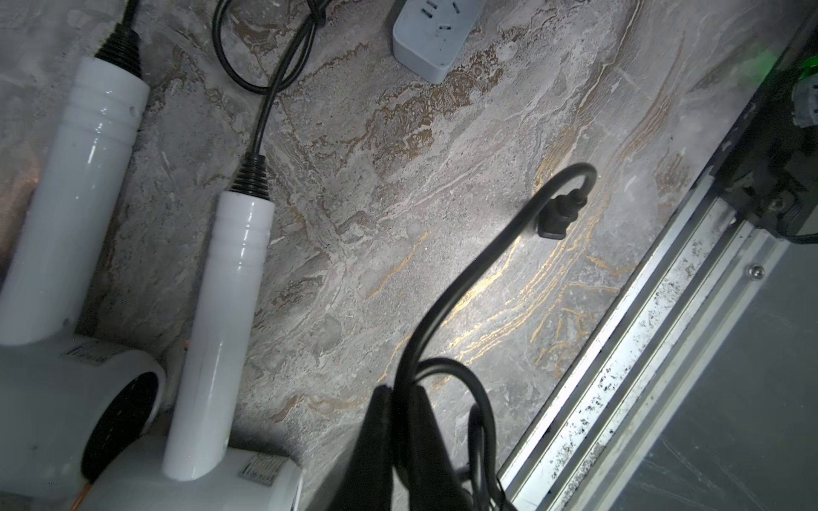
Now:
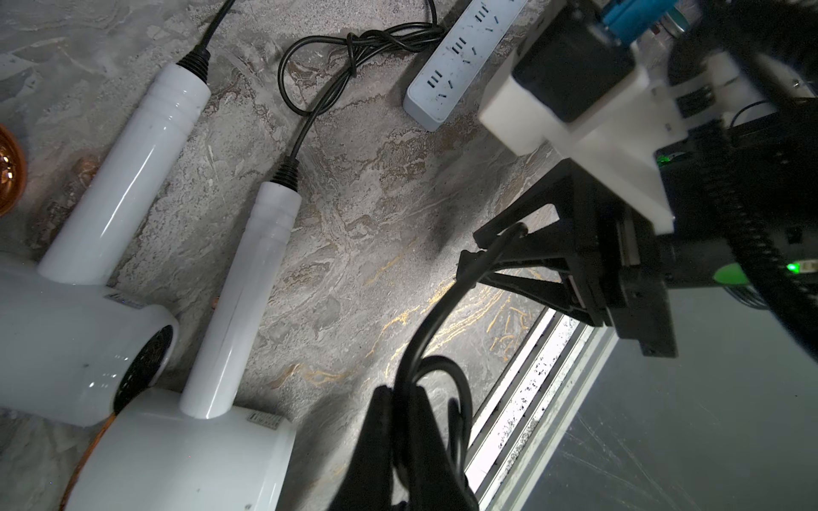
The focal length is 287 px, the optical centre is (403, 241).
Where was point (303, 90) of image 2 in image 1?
[261, 58]
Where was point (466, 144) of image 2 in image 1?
[488, 93]
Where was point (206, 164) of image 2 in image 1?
[164, 175]
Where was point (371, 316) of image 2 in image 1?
[379, 334]
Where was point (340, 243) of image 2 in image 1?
[332, 251]
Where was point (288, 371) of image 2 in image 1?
[291, 403]
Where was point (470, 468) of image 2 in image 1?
[517, 500]
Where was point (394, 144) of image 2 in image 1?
[388, 111]
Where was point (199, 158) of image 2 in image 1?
[155, 169]
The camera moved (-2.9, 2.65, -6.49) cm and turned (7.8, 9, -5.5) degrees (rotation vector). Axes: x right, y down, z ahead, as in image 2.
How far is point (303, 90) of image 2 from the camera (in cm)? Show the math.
Same point in image 1: (261, 58)
Lens distortion: small, but non-square pixels can throw off triangulation
Depth by eye ≈ 26.6 cm
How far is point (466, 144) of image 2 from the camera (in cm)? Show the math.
Same point in image 1: (488, 93)
Lens distortion: small, but non-square pixels can throw off triangulation
Depth by eye ≈ 29.6 cm
